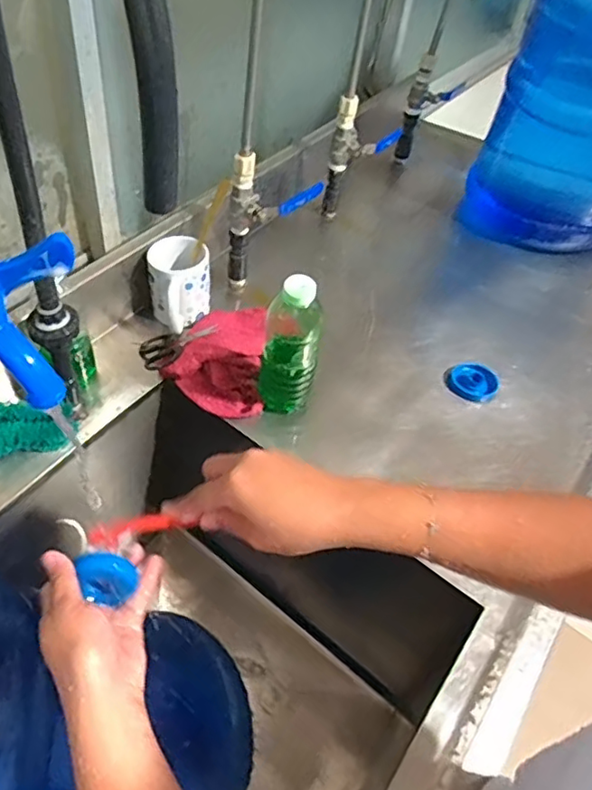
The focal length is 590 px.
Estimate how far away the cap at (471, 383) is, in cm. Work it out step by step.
Edges: (443, 383), (499, 383)
True size ≈ 7.1 cm
Size in the image = 499 − 443 = 56 px
Depth = focal length × true size / size in the image = 590 × 7.1 / 56 = 74.8 cm
